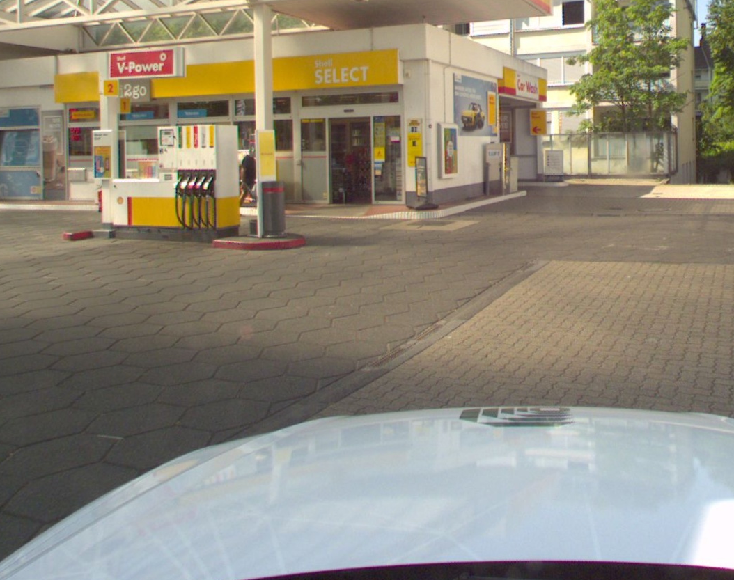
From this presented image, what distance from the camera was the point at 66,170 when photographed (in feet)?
70.7

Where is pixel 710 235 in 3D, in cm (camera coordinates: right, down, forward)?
(546, -75, 999)

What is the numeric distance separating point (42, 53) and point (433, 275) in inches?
874

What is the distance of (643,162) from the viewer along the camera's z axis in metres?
27.1

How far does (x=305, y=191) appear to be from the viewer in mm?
17484

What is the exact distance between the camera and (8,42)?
898 inches

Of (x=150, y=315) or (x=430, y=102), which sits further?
(x=430, y=102)

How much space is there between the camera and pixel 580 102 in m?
27.6

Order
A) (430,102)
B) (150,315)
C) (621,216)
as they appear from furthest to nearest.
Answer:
(430,102) > (621,216) > (150,315)

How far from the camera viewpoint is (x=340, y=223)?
14115 mm

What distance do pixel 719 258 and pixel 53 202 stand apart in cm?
1845

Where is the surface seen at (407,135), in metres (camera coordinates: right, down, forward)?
(0.99, -3.55, 15.72)

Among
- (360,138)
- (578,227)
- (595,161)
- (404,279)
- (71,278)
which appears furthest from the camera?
(595,161)

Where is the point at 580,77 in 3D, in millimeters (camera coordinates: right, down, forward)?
(10330, -10004, 30455)

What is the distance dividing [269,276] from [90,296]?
73.7 inches

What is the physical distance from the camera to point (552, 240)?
1059 cm

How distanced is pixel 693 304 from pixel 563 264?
2.37 metres

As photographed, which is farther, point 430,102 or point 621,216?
point 430,102

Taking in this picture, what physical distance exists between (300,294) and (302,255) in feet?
8.42

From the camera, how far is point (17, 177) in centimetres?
2254

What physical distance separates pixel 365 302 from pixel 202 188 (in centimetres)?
555

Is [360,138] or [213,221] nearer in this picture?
[213,221]

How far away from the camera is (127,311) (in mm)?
7277
